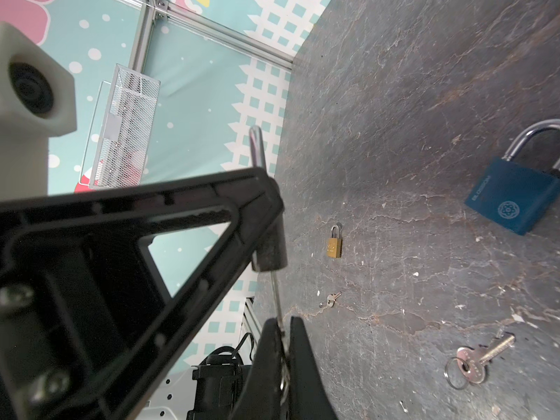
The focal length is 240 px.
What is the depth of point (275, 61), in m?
0.770
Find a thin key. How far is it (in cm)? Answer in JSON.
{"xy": [476, 357], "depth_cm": 15.6}
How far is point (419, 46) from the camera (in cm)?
25.1
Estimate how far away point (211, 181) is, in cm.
7.0
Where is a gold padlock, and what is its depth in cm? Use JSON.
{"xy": [334, 248], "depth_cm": 32.0}
